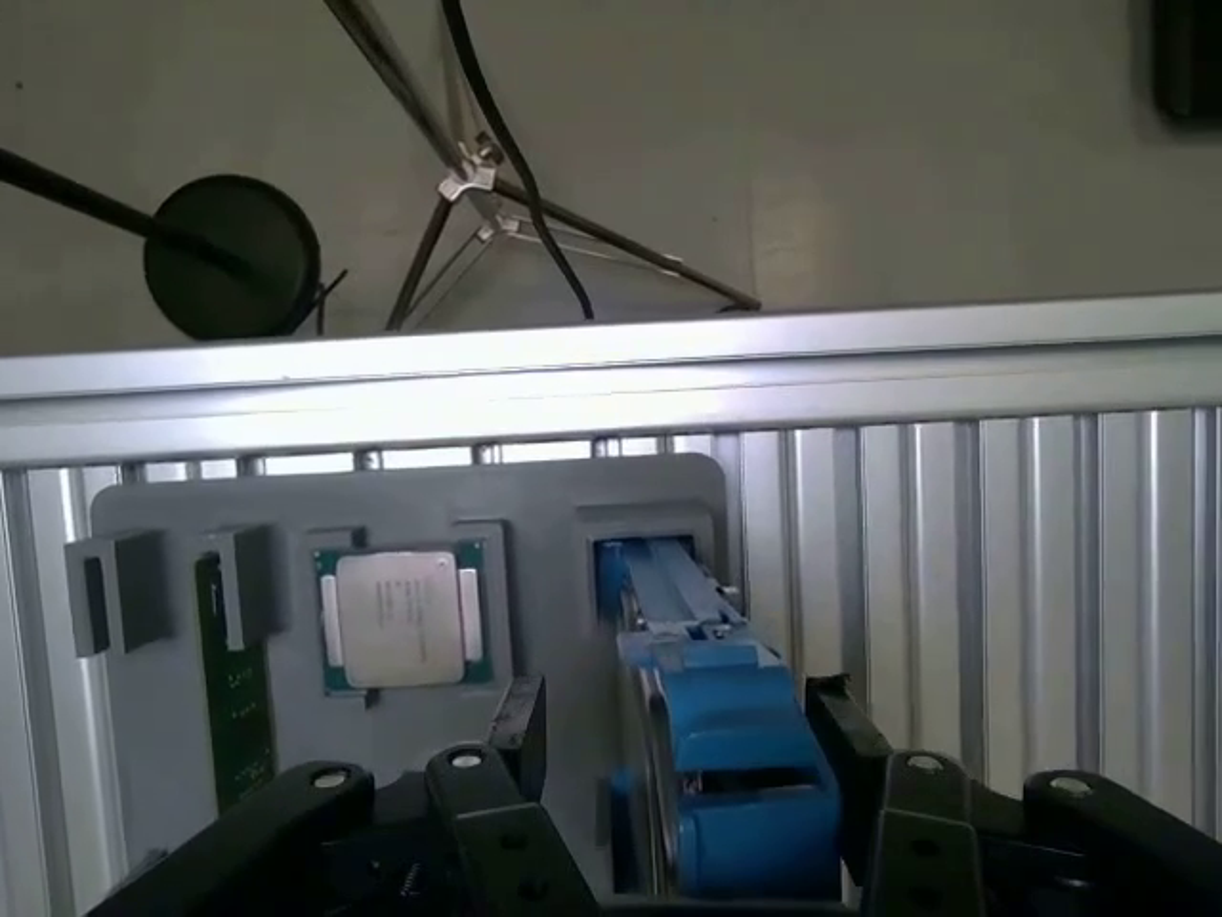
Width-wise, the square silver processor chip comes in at 39 mm.
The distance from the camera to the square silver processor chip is 235 mm.
